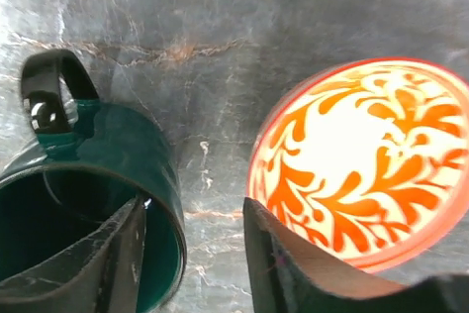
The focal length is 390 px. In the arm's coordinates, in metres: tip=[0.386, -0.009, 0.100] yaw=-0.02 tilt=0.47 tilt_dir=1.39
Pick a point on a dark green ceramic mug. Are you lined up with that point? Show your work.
Dark green ceramic mug: pixel (83, 167)
Spot straight below the gripper: (183, 132)
Offset right in the picture ≈ -0.039 m
Offset up in the picture ≈ 0.019 m (measured in the arm's xy plane; from this camera angle, the point appears below the landing spot)
Picture right, in the arm's axes = (cos(yaw), sin(yaw)) = (cos(-0.02), sin(-0.02)) = (1.000, -0.020)
Picture up, in the arm's axes = (-sin(yaw), cos(yaw)) = (0.020, 1.000)
Move = offset right · picture right + offset up · picture up = -0.039 · (1.000, -0.020) + 0.019 · (0.020, 1.000) = (-0.039, 0.020) m
Goal = tip + move = (0.386, -0.009) + (-0.039, 0.020) = (0.347, 0.011) m
Distance to move = √((-0.039)² + 0.020²) = 0.044 m
Lined up (within 0.02 m)? 0.044 ≥ 0.02, so no
